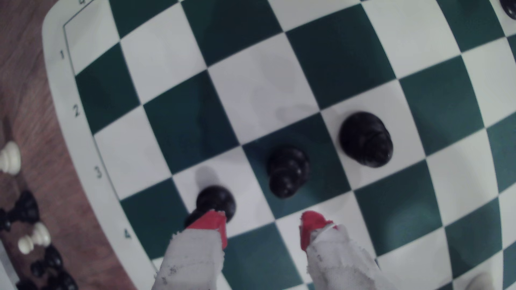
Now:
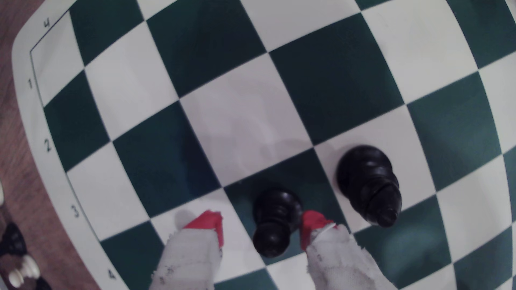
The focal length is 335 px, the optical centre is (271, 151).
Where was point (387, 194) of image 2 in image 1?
[380, 138]
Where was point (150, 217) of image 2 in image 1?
[172, 174]
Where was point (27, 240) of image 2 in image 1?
[42, 206]
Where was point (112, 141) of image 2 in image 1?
[143, 104]
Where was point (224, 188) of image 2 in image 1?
[242, 145]
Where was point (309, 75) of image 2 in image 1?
[318, 52]
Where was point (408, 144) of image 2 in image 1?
[400, 113]
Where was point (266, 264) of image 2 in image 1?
[275, 218]
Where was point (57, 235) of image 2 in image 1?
[75, 197]
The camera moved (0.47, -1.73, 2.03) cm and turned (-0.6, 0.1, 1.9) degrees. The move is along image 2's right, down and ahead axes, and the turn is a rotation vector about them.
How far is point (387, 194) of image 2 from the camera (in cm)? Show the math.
Same point in image 1: (380, 138)
Lens distortion: too large to triangulate
Depth by eye ≈ 8.1 cm
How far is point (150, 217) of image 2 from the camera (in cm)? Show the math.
Same point in image 1: (172, 174)
Lens distortion: too large to triangulate
Depth by eye ≈ 12.9 cm
